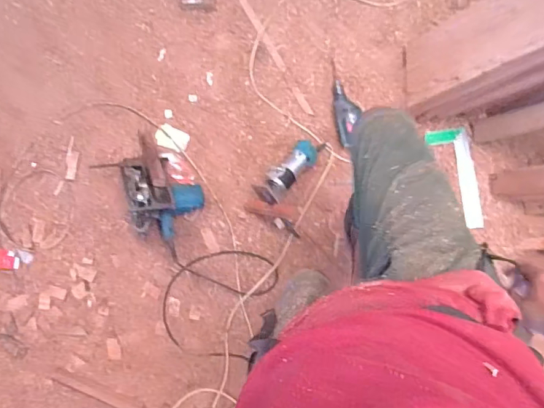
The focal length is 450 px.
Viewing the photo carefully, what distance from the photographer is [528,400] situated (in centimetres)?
31.5

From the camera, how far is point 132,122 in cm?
161.7

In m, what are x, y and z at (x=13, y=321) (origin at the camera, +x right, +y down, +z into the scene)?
(-0.904, 0.416, 1.585)

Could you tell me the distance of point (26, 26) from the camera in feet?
5.81

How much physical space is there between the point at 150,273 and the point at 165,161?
0.39 meters

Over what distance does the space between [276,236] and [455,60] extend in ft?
2.47

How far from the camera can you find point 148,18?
1.68 meters

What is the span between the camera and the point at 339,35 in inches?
60.81

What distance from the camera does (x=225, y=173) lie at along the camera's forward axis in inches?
60.92

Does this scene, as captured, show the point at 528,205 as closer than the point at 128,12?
Yes

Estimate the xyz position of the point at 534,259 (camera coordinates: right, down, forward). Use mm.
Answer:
(824, 177, 1354)

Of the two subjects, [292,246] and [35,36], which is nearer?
[292,246]

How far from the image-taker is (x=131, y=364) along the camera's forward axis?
1.55 metres

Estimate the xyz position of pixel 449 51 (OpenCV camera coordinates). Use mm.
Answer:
(525, -448, 1334)

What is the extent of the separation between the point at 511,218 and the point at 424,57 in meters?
0.57

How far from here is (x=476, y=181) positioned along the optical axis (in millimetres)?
1394

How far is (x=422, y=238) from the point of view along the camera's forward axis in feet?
1.74

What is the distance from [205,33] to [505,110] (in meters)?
1.03

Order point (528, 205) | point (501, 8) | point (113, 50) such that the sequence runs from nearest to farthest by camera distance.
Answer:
point (501, 8), point (528, 205), point (113, 50)

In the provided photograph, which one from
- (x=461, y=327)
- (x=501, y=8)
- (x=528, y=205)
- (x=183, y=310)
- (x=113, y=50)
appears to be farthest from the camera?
(x=113, y=50)

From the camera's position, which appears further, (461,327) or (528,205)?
(528,205)

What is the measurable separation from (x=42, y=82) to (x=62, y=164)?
334mm

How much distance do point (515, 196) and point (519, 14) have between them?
514 millimetres
